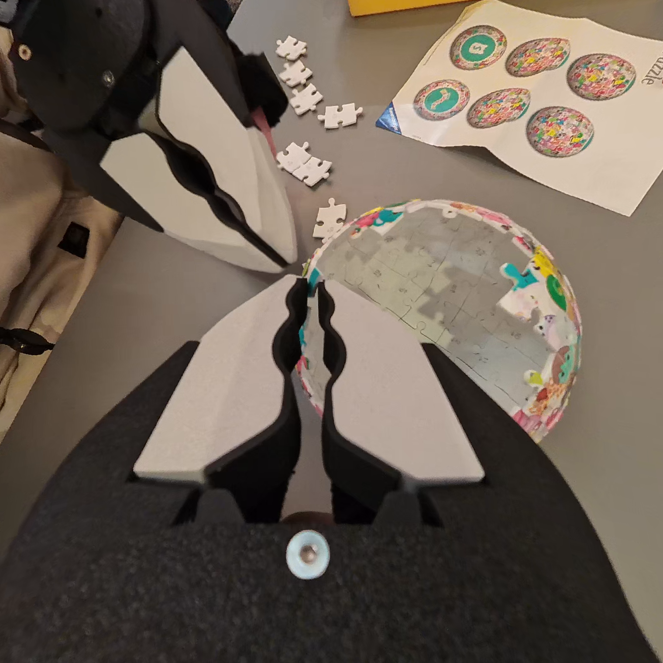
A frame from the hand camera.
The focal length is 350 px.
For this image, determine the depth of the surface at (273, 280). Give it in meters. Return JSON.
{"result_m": 0.288}
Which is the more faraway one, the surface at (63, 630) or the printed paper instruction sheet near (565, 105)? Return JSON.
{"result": "printed paper instruction sheet near (565, 105)"}
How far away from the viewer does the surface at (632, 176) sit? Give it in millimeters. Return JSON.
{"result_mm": 246}
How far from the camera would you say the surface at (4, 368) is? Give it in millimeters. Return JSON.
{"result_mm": 342}
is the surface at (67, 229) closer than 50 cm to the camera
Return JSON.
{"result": true}
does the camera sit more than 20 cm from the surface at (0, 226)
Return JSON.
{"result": true}
